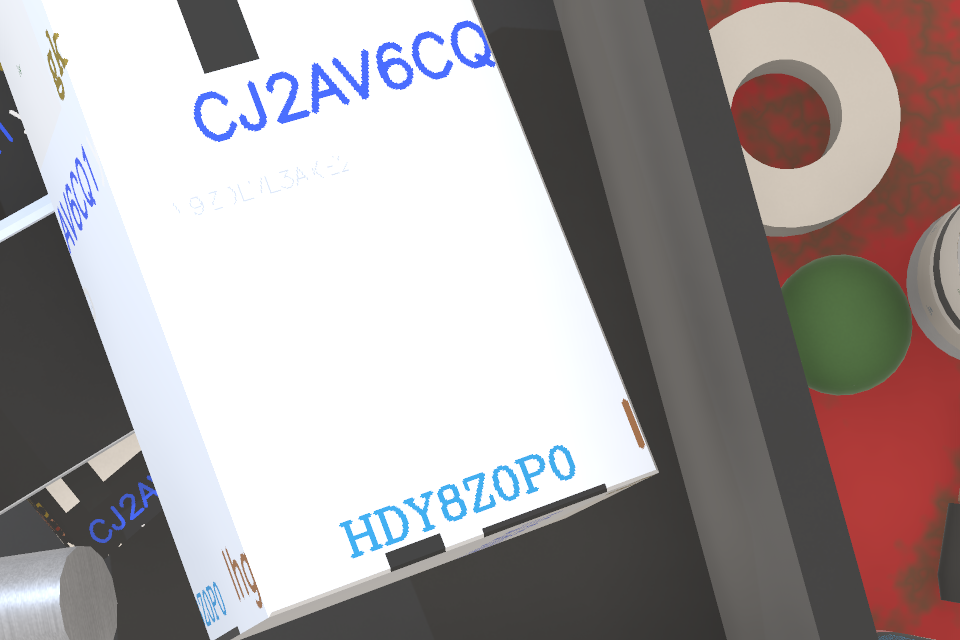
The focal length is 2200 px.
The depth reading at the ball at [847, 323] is 60.3 cm.
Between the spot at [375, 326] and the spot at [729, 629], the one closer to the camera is the spot at [375, 326].
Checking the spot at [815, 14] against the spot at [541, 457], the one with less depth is the spot at [541, 457].
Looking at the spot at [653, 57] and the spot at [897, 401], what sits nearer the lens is the spot at [653, 57].
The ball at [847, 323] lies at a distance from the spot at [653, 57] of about 14.6 cm.
